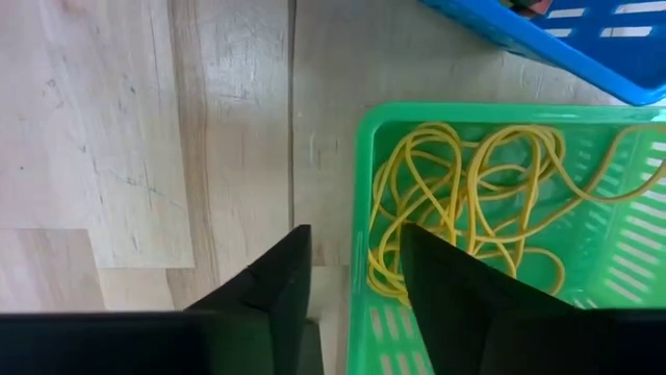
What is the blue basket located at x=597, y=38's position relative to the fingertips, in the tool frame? Move the gripper 6.9 centimetres to the right, 6.2 centimetres up and 1.4 centimetres forward.
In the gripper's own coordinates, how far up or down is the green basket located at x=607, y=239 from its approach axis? The gripper's vertical error to the green basket located at x=607, y=239, expressed in its own frame, is 2.7 centimetres down.
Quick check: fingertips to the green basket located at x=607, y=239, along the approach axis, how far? I'd say 5.1 centimetres.
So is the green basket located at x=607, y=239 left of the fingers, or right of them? Right.
